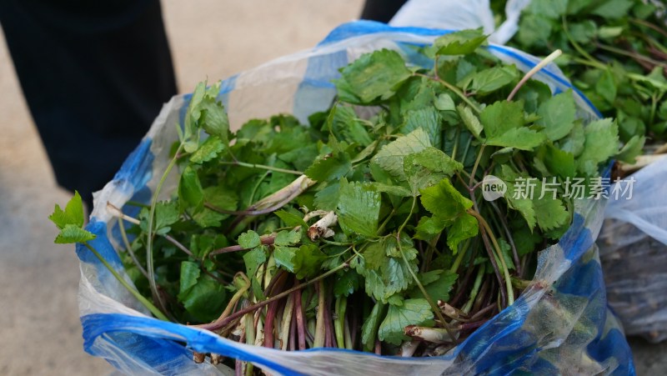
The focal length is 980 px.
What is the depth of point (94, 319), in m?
0.668
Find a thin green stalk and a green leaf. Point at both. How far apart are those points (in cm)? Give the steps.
Thin green stalk: at (151, 232), depth ≈ 72.1 cm
Green leaf: at (374, 75), depth ≈ 77.0 cm
Gap in the image plane ≈ 20.6 cm
Depth gap = 77.0 - 72.1 = 4.9 cm
Straight-line distance = √(gap in the image plane² + depth gap²) = √(20.6² + 4.9²) = 21.2 cm
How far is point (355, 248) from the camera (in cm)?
66.9
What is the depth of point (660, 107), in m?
0.836
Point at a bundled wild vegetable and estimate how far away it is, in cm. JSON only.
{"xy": [363, 205], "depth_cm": 64.9}
